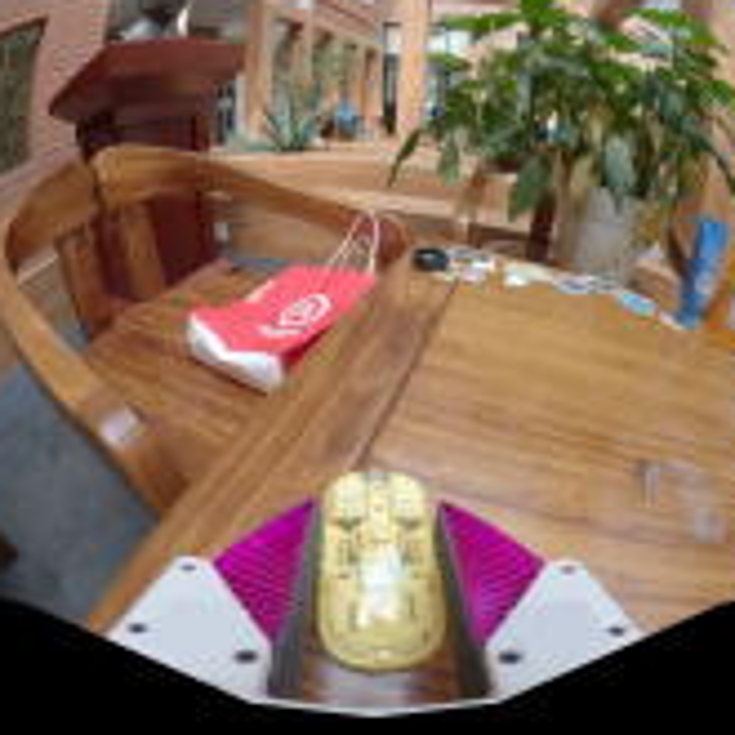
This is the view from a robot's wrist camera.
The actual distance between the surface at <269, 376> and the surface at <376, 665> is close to 0.40 m.
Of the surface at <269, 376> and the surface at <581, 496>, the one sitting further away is the surface at <269, 376>.
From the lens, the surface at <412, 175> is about 1.68 m away.
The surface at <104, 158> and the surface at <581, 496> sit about 0.91 m from each other.
